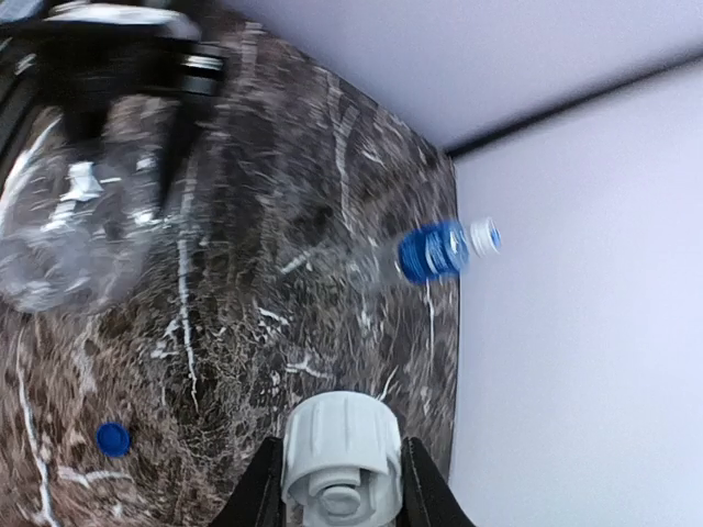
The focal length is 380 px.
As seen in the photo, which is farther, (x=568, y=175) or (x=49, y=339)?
(x=568, y=175)

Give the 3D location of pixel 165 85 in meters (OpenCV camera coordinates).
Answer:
(-0.088, -0.090, 0.160)

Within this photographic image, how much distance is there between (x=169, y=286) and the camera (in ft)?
1.14

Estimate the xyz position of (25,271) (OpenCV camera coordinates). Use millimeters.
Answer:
(-279, 7, 252)

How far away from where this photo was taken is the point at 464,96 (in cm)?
66.3

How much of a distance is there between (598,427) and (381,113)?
0.65 meters

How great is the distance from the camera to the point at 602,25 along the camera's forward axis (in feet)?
1.44

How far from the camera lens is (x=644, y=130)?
493mm

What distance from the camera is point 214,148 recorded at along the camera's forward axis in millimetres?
411

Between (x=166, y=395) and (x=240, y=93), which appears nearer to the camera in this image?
(x=166, y=395)

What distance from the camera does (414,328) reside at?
0.58 metres

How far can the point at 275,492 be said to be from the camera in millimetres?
72

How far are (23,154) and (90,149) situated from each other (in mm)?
194

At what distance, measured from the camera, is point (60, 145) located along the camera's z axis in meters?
0.29

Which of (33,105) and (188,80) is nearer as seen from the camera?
(188,80)

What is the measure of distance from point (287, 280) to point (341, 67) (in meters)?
0.42

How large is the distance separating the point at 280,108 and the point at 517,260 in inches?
19.23

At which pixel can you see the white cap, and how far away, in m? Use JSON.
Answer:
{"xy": [342, 450], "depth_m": 0.081}
